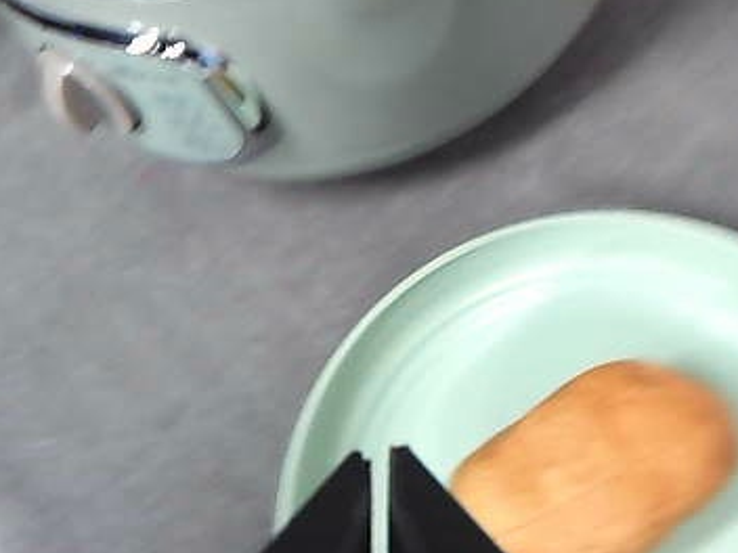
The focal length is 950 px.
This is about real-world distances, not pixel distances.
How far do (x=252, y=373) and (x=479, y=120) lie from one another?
130 millimetres

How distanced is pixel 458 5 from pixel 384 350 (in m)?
0.121

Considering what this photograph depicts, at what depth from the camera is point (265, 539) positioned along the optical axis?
0.343m

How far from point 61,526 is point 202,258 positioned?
117 millimetres

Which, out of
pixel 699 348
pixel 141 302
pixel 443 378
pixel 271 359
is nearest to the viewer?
pixel 699 348

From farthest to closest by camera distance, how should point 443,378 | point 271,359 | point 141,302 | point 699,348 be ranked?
point 141,302 → point 271,359 → point 443,378 → point 699,348

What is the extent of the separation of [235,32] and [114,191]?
0.518 ft

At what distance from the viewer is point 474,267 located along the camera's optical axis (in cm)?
33.5

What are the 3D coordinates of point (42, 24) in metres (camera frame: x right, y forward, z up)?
(-0.106, 0.307, 0.082)

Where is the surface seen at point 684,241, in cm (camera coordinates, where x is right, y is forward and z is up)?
(10.5, 31.6, 1.2)

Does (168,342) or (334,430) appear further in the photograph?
(168,342)

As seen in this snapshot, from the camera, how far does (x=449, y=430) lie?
0.332m

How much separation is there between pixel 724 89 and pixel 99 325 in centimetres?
26.5

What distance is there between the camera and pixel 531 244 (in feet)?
1.089

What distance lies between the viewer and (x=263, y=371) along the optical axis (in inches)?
14.46

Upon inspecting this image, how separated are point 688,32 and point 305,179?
0.527 feet

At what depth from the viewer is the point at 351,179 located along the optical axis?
1.271 ft

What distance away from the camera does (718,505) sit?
30.0cm

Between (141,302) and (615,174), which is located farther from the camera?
(141,302)

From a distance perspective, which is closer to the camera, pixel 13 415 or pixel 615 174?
pixel 615 174

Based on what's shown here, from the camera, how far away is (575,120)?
0.369 metres

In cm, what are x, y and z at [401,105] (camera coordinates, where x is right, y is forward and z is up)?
(1.1, 32.3, 5.9)

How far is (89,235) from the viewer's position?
41.4 centimetres
